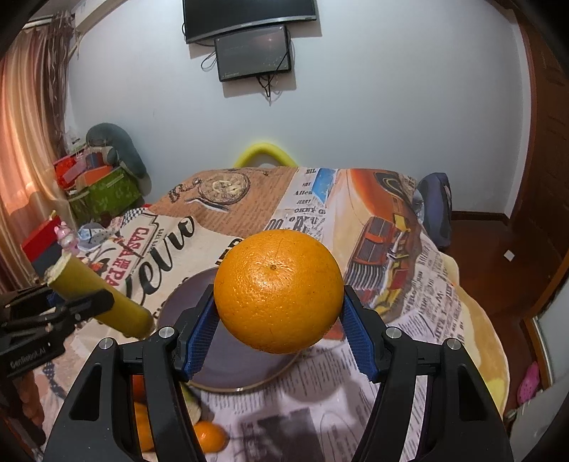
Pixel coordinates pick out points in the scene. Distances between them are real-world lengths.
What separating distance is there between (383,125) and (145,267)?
1306 millimetres

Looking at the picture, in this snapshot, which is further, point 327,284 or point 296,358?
point 296,358

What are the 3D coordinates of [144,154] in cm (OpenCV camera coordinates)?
(-96.0, -58.6, 130.2)

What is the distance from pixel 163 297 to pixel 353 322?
0.311 m

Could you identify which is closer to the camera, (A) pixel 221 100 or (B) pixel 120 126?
(A) pixel 221 100

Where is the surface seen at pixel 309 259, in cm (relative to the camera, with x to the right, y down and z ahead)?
(1.4, 1.1, 9.6)

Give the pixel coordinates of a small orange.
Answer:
(210, 435)

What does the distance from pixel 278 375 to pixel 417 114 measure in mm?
1417

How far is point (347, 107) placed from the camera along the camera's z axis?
3.385 ft

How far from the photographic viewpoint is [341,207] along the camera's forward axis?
424mm

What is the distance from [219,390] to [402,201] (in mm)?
473

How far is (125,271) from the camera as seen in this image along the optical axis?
34.3cm

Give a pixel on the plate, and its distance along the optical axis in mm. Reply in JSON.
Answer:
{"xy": [227, 359], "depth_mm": 218}

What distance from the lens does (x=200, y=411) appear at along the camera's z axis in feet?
0.546

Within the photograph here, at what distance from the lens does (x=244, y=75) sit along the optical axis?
0.927 m

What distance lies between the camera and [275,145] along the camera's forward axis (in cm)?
122.3

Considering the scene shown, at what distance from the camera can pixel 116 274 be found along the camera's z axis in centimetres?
33.2

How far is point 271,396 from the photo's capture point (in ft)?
0.597
